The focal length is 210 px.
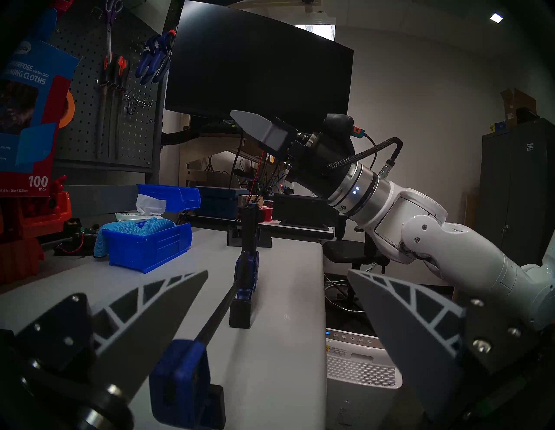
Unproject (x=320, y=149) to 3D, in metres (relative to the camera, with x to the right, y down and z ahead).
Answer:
(0.055, -0.086, 0.266)

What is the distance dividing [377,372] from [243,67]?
3.916 ft

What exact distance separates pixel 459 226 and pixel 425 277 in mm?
2631

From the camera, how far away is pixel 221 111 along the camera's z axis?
59.4 cm

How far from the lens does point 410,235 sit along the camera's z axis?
0.267 m

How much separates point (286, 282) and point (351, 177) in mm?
241

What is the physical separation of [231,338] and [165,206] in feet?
1.625

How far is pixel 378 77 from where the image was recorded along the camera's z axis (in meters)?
2.160

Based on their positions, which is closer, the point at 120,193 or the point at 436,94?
the point at 120,193

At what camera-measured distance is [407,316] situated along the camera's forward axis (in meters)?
0.067

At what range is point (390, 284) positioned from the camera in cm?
8.0

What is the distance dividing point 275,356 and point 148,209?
1.759 feet

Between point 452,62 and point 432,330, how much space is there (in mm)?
3352

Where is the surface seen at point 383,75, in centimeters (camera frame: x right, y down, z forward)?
(120.4, -159.2, 214.8)

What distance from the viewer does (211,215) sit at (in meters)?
1.012

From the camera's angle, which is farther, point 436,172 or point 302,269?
point 436,172

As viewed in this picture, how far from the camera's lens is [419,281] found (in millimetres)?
2325

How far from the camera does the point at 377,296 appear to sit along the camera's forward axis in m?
0.084

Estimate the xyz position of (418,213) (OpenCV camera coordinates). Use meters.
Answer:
(0.193, -0.004, 0.271)

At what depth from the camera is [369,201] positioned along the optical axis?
0.279 metres

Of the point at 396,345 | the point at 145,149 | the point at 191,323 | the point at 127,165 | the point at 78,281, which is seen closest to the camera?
the point at 396,345

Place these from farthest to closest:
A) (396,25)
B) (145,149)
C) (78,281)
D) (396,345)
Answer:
(396,25) > (145,149) > (78,281) > (396,345)

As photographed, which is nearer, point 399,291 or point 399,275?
point 399,291
